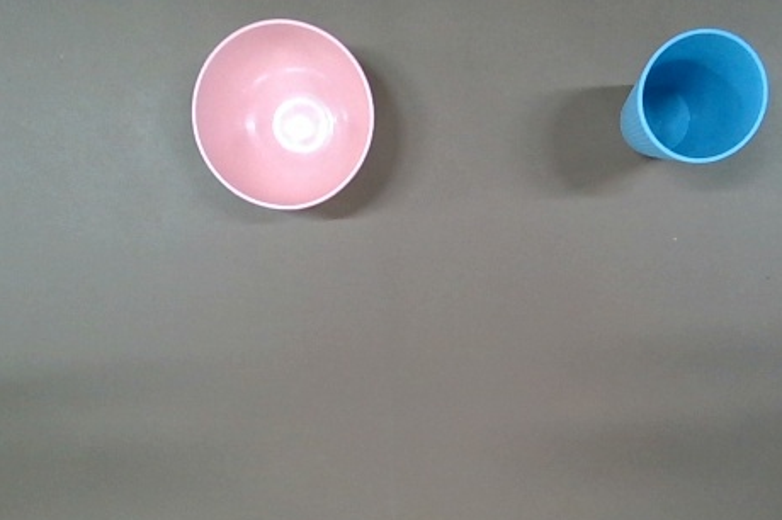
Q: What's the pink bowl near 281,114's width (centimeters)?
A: 13.4 cm
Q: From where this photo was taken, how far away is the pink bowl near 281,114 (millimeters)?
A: 527 mm
